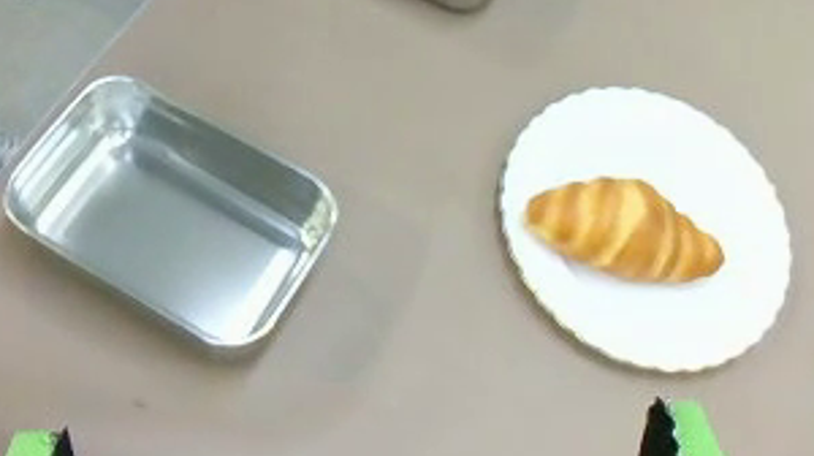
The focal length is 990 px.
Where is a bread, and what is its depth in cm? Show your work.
Location: (614, 223)
Edges: (625, 180), (625, 278)
Apparent size = 278 − 180 = 98 px
Real size ≈ 6.6 cm
Depth = focal length × real size / apparent size = 990 × 6.6 / 98 = 66.7 cm
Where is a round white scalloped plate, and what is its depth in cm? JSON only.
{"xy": [655, 139], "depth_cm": 69.9}
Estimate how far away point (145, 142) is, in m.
0.649
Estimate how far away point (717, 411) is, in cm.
60.9
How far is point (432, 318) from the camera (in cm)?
62.5
